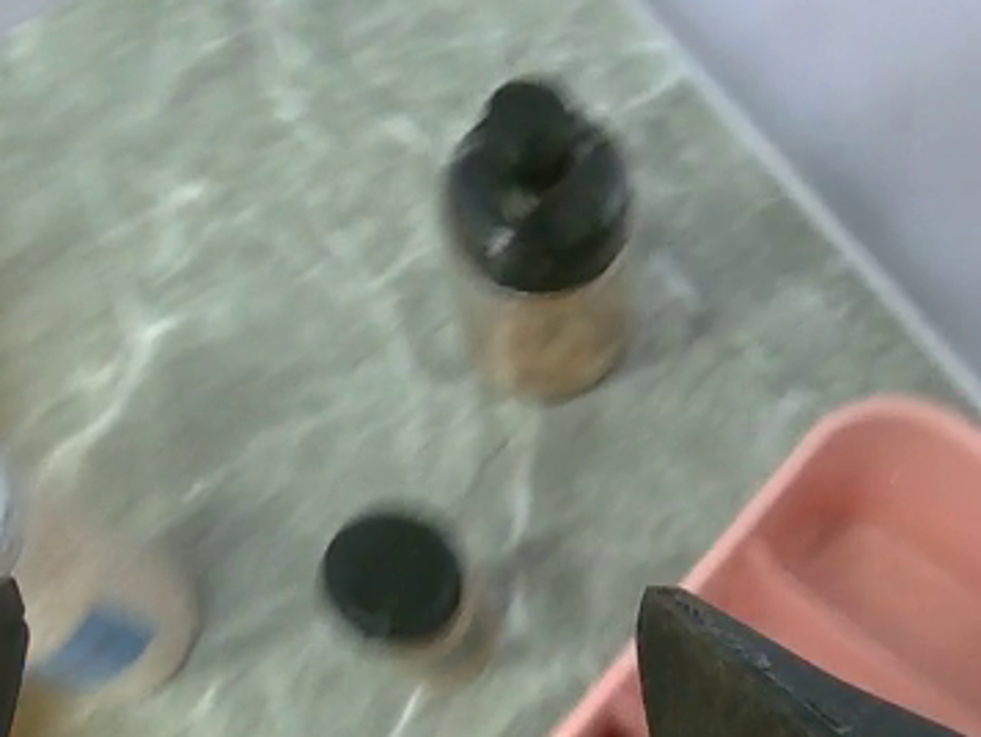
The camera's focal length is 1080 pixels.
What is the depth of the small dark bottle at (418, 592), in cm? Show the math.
Real size ≈ 3.5 cm
Edges: (368, 642), (458, 553)
Apparent size = √((458 − 368)² + (642 − 553)²) = 127 px
Depth = focal length × real size / apparent size = 1080 × 3.5 / 127 = 29.8 cm
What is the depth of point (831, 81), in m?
0.42
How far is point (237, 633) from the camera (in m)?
0.41
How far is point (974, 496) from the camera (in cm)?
30.8
